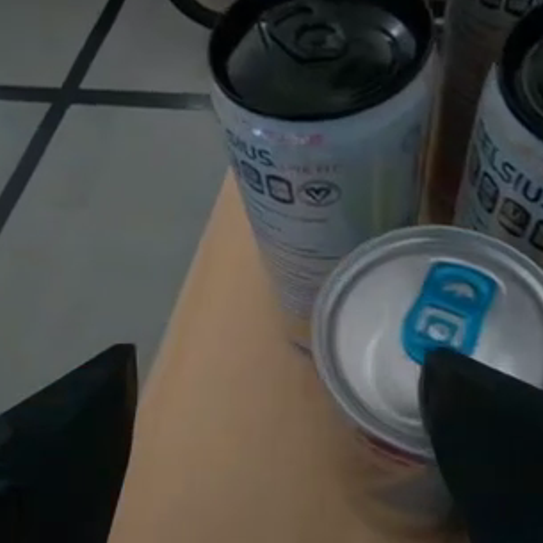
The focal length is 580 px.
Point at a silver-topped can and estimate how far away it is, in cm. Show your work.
Pixel: (435, 289)
Edge pixels: (354, 428), (523, 257)
Apparent size = √((523 − 354)² + (428 − 257)²) = 240 px
Physical size ≈ 5.1 cm
Distance from the camera = focal length × physical size / apparent size = 580 × 5.1 / 240 = 12.3 cm
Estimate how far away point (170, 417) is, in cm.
25.7
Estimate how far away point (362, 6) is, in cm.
14.0
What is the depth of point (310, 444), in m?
0.241
